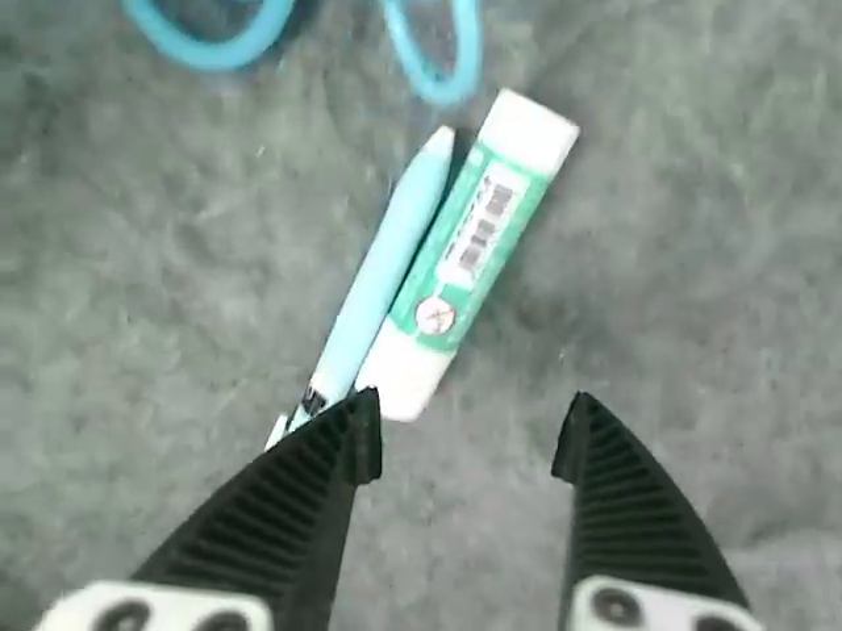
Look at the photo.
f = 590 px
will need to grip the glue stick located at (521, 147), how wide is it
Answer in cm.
1.9 centimeters
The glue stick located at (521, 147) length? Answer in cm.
8.3 centimeters
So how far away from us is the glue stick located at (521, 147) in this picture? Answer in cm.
13.0 centimeters
